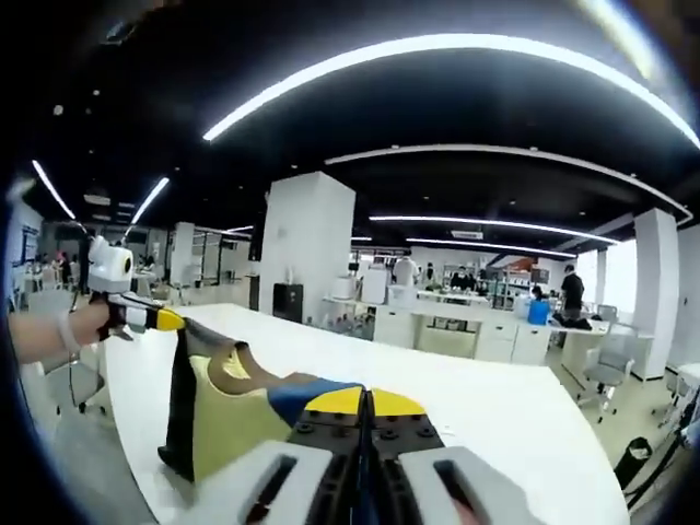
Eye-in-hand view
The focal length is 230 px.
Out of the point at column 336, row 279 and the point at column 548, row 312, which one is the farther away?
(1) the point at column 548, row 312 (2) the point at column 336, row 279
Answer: (2) the point at column 336, row 279
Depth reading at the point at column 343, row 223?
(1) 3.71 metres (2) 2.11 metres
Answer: (1) 3.71 metres
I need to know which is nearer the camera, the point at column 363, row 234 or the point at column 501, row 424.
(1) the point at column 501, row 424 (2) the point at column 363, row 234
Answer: (1) the point at column 501, row 424
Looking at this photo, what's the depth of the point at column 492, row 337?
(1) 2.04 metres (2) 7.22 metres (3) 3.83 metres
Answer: (1) 2.04 metres
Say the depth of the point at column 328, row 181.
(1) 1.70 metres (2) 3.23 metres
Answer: (2) 3.23 metres
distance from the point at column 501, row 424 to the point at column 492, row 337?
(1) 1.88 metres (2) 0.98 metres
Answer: (1) 1.88 metres
